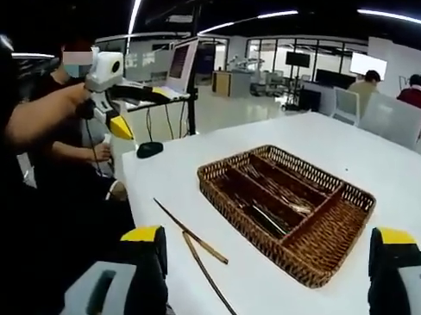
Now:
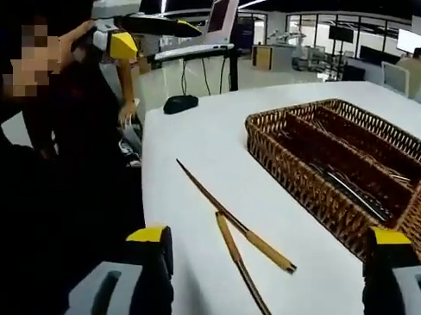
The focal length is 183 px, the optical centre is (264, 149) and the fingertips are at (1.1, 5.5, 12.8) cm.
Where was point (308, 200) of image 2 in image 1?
[235, 223]
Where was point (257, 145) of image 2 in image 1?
[205, 188]
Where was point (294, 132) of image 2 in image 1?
[232, 176]
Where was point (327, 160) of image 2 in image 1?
[253, 196]
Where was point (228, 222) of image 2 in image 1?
[190, 237]
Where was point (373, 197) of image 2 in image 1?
[282, 220]
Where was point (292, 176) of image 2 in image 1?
[225, 208]
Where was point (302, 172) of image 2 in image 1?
[230, 207]
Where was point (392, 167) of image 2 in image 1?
[304, 197]
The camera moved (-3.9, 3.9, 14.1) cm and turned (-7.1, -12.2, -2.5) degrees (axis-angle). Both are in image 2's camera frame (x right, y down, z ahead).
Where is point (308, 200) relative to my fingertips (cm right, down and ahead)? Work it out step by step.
Same point in image 1: (235, 223)
Lens distortion: too large to triangulate
Depth by eye ~ 19.6 cm
Right of the camera ~ 4.9 cm
Down from the camera ~ 5.8 cm
Offset = (right, down, depth) - fingertips = (4.9, 5.8, 19.6) - (1.1, 5.5, 12.8) = (3.8, 0.3, 6.8) cm
Between the fingers? no
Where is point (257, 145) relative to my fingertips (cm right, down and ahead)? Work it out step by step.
Same point in image 1: (205, 188)
Lens distortion: too large to triangulate
Depth by eye ~ 26.6 cm
Right of the camera = (x - centre x) * depth / focal length = (257 - 264) * 26.6 / 183 = -1.0 cm
Down from the camera = (y - centre y) * depth / focal length = (145 - 149) * 26.6 / 183 = -0.6 cm
Offset = (right, down, depth) - fingertips = (-1.0, -0.6, 26.6) - (1.1, 5.5, 12.8) = (-2.1, -6.1, 13.8) cm
Between the fingers? no
